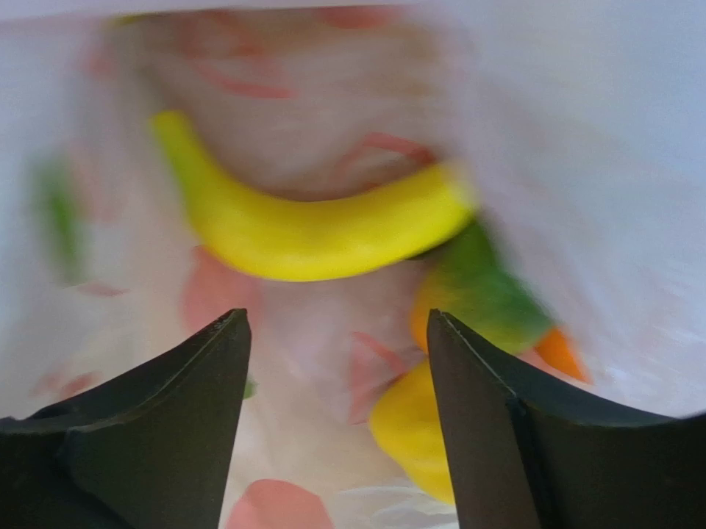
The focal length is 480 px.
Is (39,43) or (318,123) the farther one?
(318,123)

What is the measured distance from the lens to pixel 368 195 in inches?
8.76

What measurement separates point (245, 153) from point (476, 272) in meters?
0.130

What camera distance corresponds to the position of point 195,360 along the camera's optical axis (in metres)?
0.098

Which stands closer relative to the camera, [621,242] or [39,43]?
[39,43]

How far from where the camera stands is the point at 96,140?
191 millimetres

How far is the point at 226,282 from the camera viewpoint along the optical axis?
0.781 feet

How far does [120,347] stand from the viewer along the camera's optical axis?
24.0cm

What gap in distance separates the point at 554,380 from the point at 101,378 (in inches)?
9.18

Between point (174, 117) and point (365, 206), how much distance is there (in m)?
0.091

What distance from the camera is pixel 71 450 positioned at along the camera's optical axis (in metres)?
0.051

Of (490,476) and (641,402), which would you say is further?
(641,402)

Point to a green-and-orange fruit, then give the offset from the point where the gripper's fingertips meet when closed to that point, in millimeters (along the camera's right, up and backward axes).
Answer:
(483,292), offset (71, 2, -96)

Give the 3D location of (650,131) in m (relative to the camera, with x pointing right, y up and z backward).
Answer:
(0.161, 0.072, -0.259)

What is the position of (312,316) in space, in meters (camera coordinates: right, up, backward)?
(-0.022, -0.028, -0.261)

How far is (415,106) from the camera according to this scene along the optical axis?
219 millimetres

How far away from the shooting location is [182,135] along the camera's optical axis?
7.83 inches

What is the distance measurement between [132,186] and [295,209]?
0.072 m

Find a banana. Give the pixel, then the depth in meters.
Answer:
(318, 231), 0.212 meters
